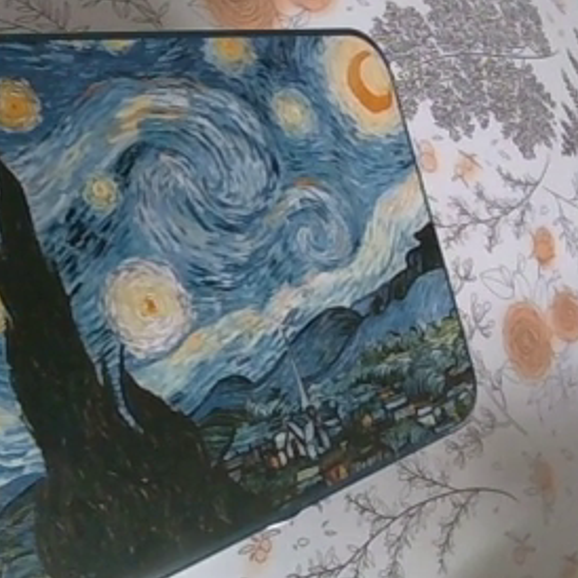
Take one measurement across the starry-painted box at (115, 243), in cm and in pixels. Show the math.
True size ≈ 12.5 cm
Edges: (61, 39), (198, 557)
Apparent size = √((198 - 61)² + (557 - 39)²) = 536 px
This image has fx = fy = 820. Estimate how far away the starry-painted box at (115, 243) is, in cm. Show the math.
Distance = focal length · true size / apparent size = 820 · 12.5 / 536 = 19.1 cm
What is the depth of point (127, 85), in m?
0.202
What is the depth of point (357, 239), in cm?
24.0
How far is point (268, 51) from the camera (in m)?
0.232
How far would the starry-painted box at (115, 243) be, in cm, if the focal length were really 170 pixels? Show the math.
Distance = focal length · true size / apparent size = 170 · 12.5 / 536 = 4.0 cm
